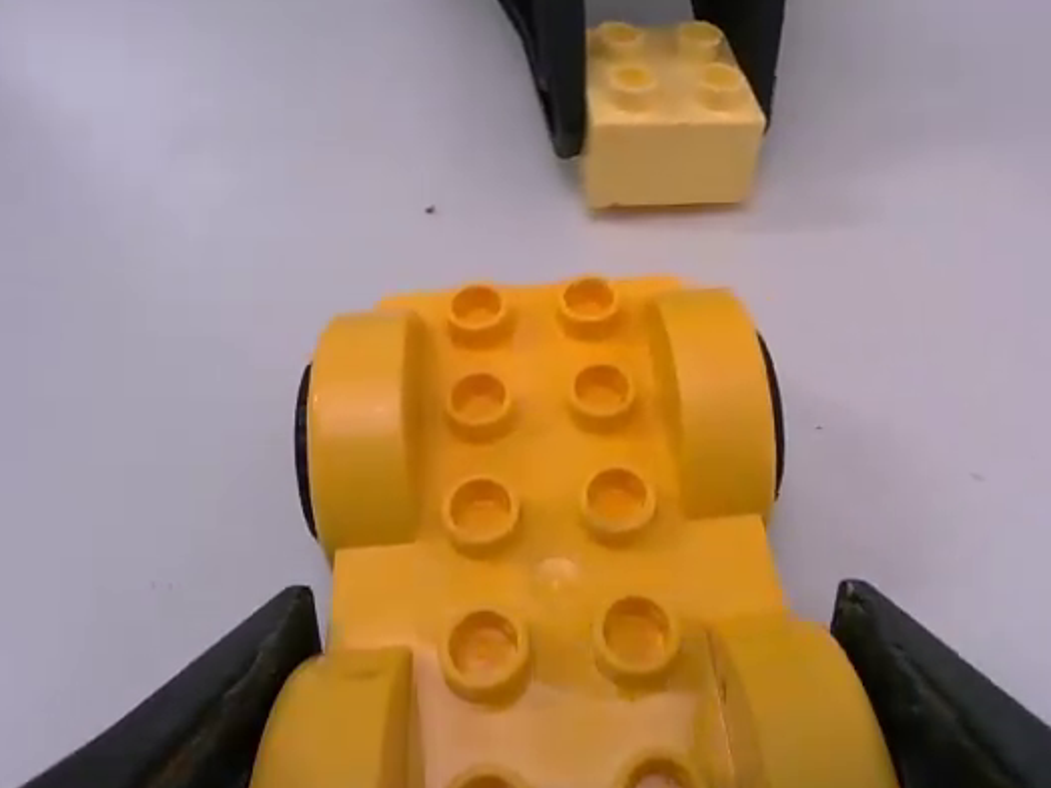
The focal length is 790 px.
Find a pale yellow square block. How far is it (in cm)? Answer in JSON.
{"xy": [674, 113], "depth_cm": 14.5}
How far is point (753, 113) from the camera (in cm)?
14.6
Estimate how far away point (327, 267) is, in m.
0.15
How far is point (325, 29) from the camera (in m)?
0.21
